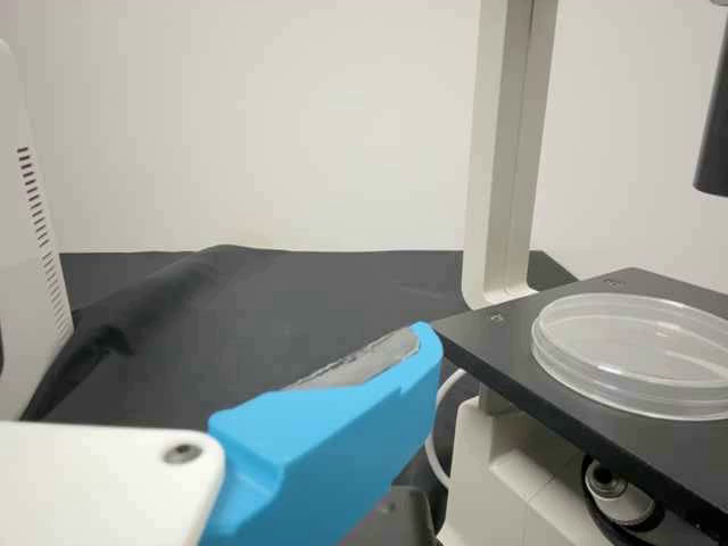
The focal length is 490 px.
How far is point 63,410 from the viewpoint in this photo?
0.458m

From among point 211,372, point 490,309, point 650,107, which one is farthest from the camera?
point 650,107

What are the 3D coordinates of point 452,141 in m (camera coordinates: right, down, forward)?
(0.144, -0.206, 0.773)

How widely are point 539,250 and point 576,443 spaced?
68.8cm

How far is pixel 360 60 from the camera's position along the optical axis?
0.743 metres

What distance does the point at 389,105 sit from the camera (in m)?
0.762

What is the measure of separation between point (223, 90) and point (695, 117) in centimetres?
70.2

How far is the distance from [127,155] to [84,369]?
1.507ft

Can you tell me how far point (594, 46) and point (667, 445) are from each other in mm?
692

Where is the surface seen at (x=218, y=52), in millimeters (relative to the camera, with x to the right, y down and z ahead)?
(-214, -336, 760)

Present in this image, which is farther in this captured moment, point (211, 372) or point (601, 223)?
point (601, 223)

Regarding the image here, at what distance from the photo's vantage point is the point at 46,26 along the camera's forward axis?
76.8cm

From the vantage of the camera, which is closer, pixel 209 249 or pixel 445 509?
pixel 445 509

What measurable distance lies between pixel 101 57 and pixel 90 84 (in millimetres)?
48

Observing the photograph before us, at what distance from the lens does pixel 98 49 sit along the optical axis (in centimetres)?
77.5

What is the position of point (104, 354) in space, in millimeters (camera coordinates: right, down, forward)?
(-264, 83, 517)

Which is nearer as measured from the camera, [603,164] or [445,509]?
[445,509]

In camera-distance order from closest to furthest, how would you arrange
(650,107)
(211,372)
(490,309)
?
(490,309)
(211,372)
(650,107)

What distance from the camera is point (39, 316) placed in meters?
0.465

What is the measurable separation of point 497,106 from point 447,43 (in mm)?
521

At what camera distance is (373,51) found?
73.7 centimetres

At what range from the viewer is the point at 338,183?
0.814 meters

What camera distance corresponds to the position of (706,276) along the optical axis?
810 mm
